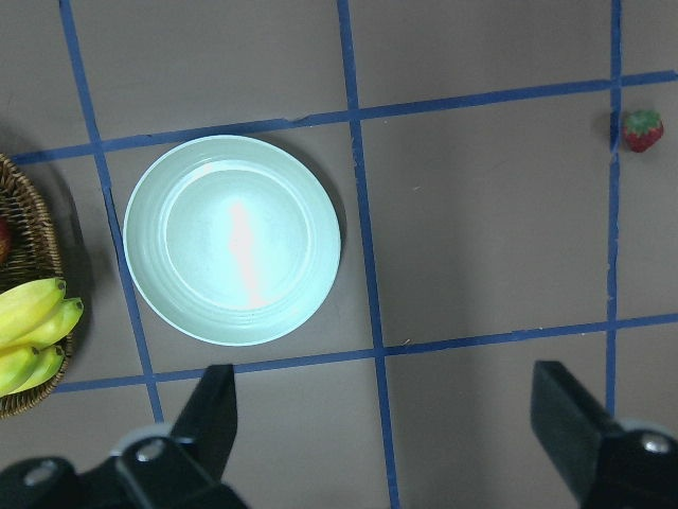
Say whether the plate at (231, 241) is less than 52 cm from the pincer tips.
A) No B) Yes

B

